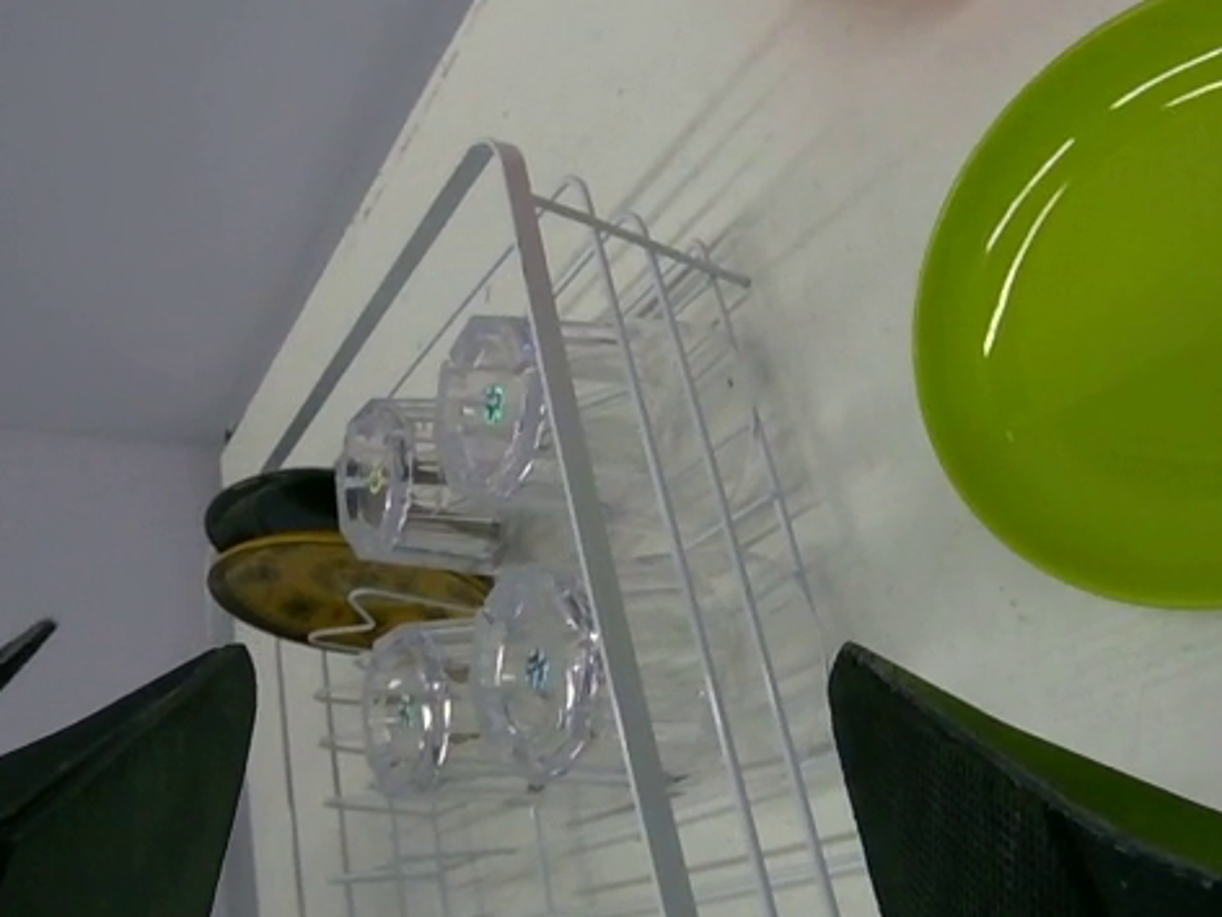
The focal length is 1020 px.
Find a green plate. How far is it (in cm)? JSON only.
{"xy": [1137, 294], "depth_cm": 26.3}
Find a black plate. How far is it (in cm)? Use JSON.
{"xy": [293, 501], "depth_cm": 47.5}
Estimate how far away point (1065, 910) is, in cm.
7.7
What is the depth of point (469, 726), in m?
0.37
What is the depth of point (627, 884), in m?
0.44
